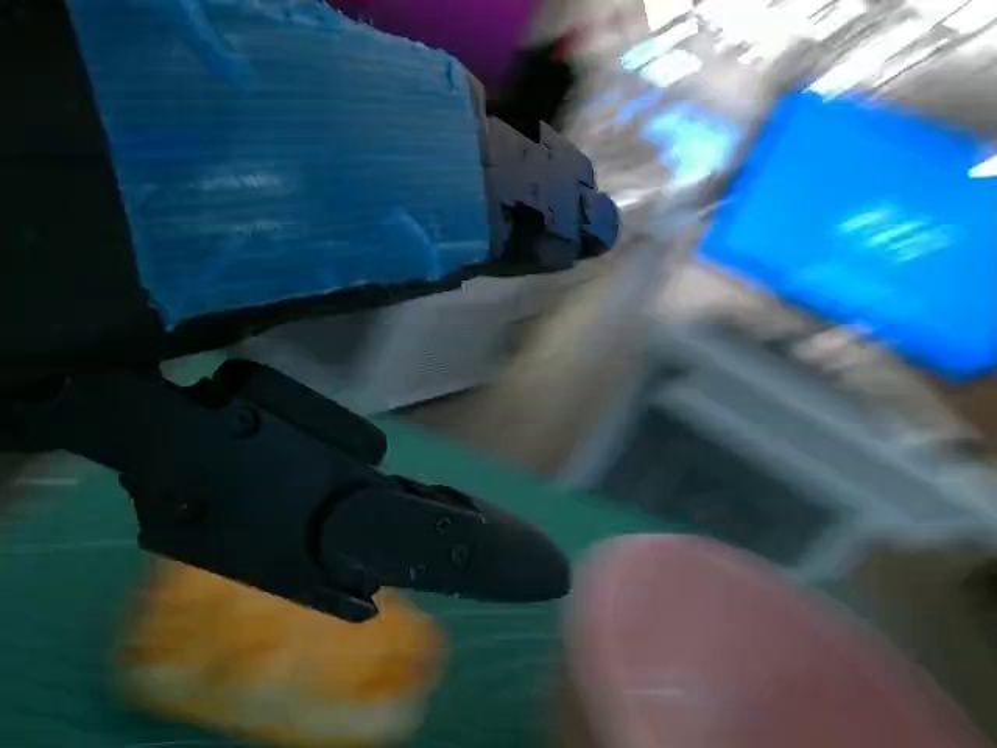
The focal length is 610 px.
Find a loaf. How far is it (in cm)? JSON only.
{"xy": [273, 656], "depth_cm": 24.6}
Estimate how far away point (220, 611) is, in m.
0.25
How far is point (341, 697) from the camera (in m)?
0.24
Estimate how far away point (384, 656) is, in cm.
27.0
